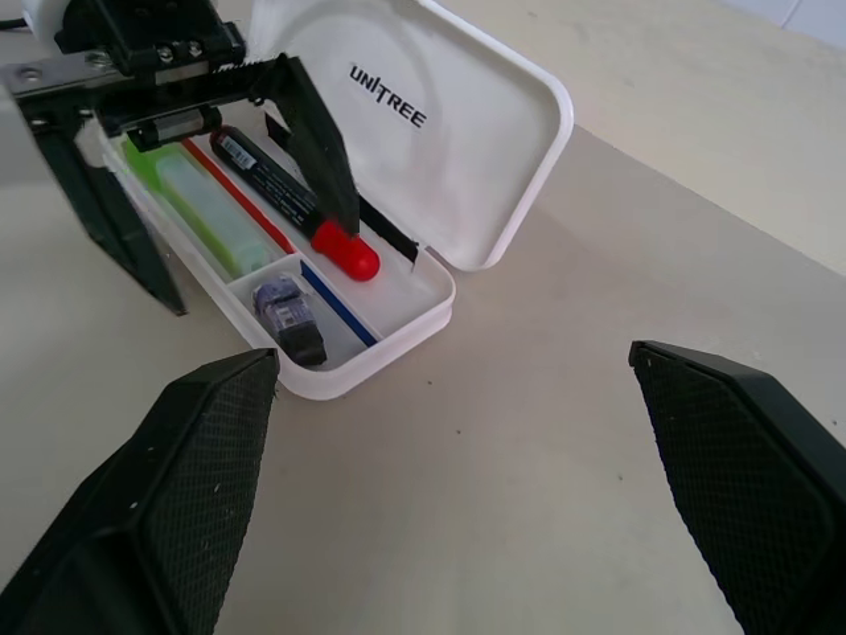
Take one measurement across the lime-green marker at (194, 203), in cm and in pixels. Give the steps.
Actual span ≈ 2.2 cm
Edge pixels: (181, 217), (215, 184)
Apparent span = sqrt((215 - 181)^2 + (217 - 184)^2) = 47 px
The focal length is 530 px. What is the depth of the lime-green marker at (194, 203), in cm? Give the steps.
Depth = focal length * actual span / apparent span = 530 * 2.2 / 47 = 24.8 cm
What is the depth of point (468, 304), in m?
0.253
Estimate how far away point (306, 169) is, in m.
0.235
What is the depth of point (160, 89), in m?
0.183
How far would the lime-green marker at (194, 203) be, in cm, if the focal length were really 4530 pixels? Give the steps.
Depth = focal length * actual span / apparent span = 4530 * 2.2 / 47 = 212.0 cm
